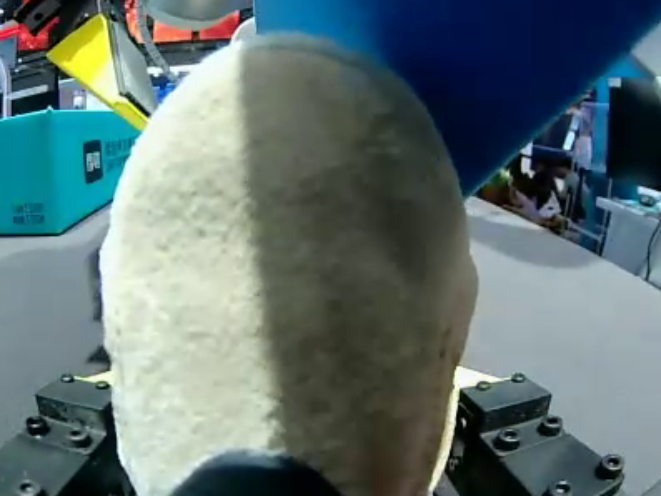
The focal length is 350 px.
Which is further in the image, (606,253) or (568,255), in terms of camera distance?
(606,253)

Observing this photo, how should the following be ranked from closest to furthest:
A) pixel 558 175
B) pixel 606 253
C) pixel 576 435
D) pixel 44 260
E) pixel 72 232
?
pixel 576 435, pixel 44 260, pixel 72 232, pixel 606 253, pixel 558 175

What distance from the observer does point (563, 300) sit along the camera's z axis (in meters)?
0.23

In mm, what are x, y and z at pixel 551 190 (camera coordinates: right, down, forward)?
(2482, -607, 3332)

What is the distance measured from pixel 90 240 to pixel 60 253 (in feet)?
0.14

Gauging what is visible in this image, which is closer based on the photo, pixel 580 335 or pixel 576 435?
pixel 576 435

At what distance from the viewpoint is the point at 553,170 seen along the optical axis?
306.2 cm

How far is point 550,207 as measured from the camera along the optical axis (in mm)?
3464

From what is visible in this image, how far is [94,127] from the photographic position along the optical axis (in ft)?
1.21

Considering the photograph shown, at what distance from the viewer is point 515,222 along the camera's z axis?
44.2cm

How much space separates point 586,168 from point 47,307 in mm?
3087

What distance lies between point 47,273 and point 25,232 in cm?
13.6

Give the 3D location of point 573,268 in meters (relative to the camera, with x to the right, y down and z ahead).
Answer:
(0.242, 0.023, 0.289)

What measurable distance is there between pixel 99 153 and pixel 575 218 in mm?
3224

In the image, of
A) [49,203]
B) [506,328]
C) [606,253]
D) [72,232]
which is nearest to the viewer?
[506,328]

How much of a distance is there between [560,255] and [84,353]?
1.382 feet

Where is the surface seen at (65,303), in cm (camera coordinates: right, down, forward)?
(-18.0, 4.1, 19.0)

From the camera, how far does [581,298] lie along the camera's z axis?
232mm

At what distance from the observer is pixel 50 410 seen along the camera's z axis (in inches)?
2.33

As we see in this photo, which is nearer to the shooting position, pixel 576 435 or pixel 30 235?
pixel 576 435

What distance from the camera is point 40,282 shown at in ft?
0.69

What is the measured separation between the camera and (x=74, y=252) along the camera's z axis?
27.3cm

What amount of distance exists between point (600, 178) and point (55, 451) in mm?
2856
